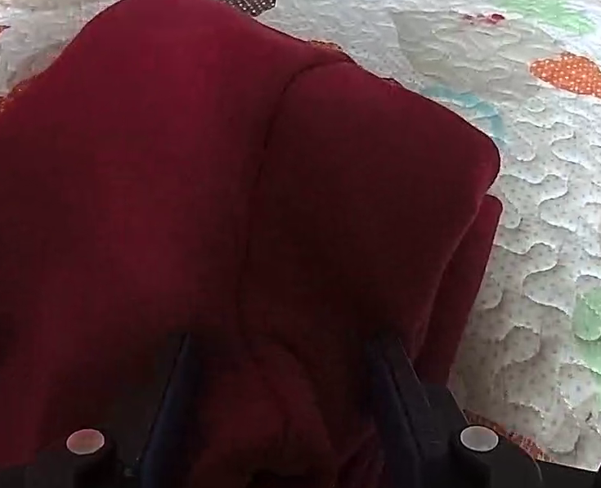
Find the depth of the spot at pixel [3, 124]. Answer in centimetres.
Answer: 16.9
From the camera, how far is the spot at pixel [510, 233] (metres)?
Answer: 0.207
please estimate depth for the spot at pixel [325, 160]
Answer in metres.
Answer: 0.145
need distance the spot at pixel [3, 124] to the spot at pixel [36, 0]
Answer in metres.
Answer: 0.317
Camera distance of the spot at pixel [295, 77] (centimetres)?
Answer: 16.8
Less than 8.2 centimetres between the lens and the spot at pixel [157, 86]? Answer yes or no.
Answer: No
